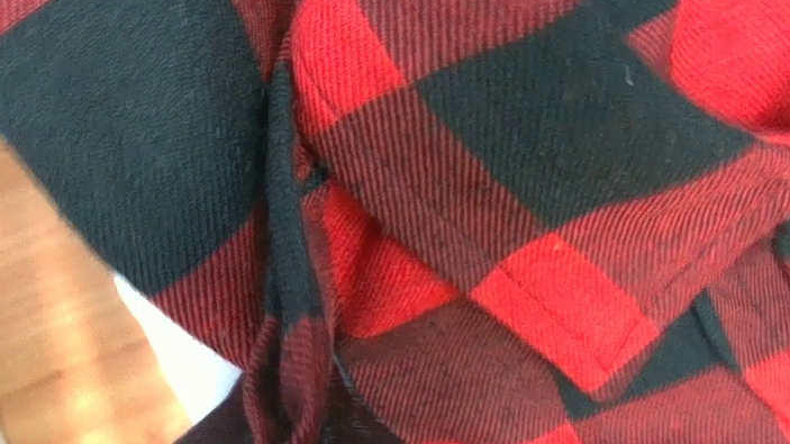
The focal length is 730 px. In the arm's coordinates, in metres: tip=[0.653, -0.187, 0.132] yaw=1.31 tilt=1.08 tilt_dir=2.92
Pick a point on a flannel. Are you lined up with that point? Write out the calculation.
Flannel: at (515, 164)
Going straight down, the gripper lands at: (294, 364)
Offset right in the image ≈ 0.039 m
Offset up in the image ≈ 0.029 m
Image right, in the arm's axes = (cos(yaw), sin(yaw)) = (cos(1.31), sin(1.31)) = (0.258, 0.966)
Image up, in the arm's axes = (-sin(yaw), cos(yaw)) = (-0.966, 0.258)
Move = offset right × image right + offset up × image up = 0.039 × (0.258, 0.966) + 0.029 × (-0.966, 0.258) = (-0.018, 0.045) m
Target = tip + move = (0.653, -0.187) + (-0.018, 0.045) = (0.635, -0.142) m
Distance to move = √((-0.018)² + 0.045²) = 0.048 m
Lined up (within 0.02 m)? 0.048 ≥ 0.02, so no
